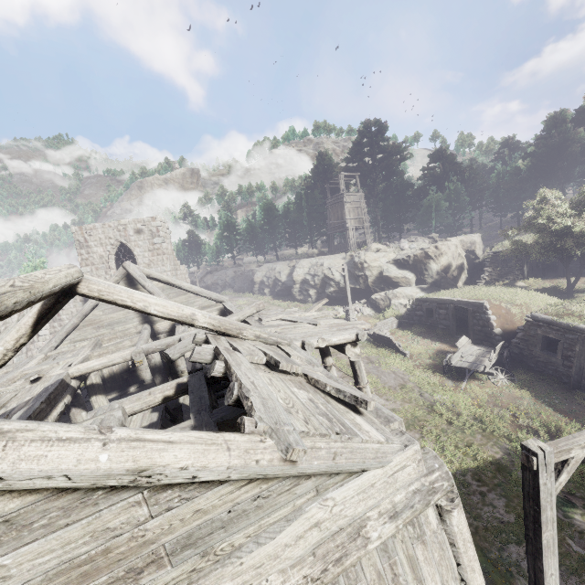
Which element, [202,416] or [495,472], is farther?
[495,472]

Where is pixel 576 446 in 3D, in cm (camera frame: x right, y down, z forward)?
(438, 238, 452)

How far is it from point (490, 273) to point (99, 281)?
1172 inches

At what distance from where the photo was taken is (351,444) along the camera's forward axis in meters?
3.36

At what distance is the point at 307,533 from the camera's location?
307cm

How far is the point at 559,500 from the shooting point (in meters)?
8.16

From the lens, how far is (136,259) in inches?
845

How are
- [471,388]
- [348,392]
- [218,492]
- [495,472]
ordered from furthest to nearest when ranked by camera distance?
[471,388], [495,472], [348,392], [218,492]

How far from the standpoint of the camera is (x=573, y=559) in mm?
6832

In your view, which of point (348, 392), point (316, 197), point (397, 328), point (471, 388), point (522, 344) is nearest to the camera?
point (348, 392)

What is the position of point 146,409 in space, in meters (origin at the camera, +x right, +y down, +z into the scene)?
(-3.42, 2.73, 6.86)

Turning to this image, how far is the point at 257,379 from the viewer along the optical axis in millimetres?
4129

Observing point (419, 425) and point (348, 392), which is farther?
point (419, 425)

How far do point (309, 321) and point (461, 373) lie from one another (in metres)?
9.87

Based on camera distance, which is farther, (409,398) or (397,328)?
(397,328)

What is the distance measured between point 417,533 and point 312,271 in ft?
96.4

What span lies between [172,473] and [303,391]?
2.47 meters

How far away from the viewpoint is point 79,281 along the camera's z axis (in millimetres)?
5734

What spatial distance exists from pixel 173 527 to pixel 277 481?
99 cm

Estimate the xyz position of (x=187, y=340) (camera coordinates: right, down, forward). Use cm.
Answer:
(-338, 155, 944)

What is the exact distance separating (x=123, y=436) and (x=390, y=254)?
27.9 m

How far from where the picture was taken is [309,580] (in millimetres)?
2953

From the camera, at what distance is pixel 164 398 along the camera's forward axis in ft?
22.7
